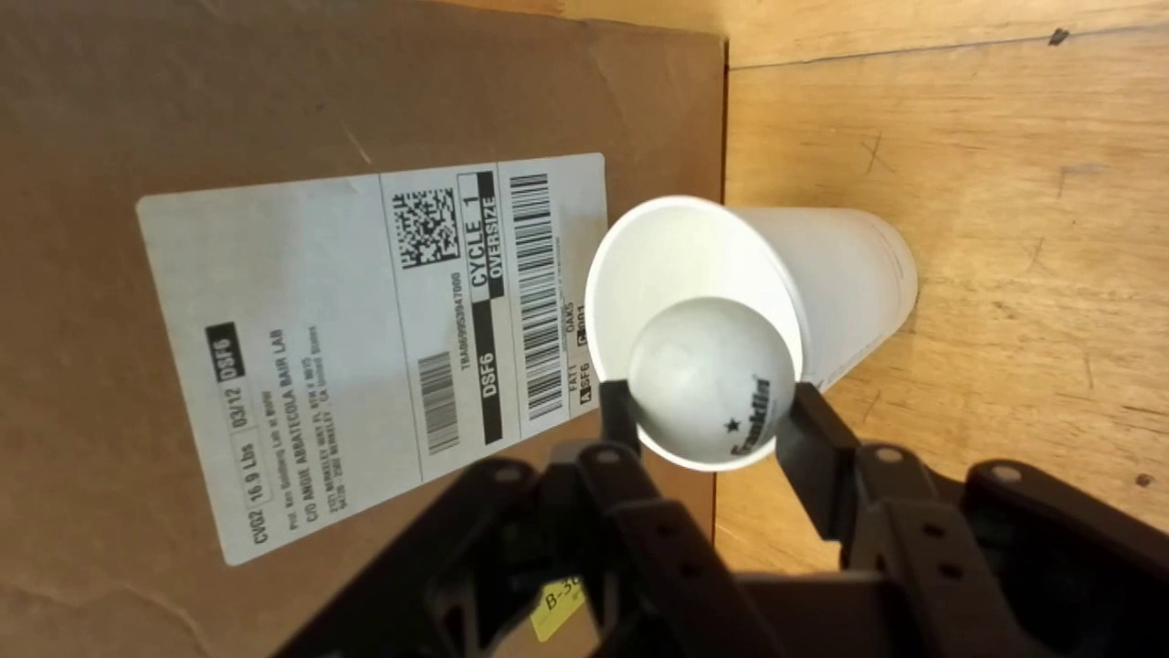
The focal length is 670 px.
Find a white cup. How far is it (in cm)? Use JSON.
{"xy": [814, 263], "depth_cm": 19.5}
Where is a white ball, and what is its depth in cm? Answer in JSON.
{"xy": [712, 373], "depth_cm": 15.4}
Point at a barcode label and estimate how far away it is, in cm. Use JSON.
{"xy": [436, 377], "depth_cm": 21.9}
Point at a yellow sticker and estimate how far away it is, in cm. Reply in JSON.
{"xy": [562, 597], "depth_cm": 28.6}
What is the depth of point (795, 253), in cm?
18.9
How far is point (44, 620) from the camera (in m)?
0.16
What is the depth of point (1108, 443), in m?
0.23
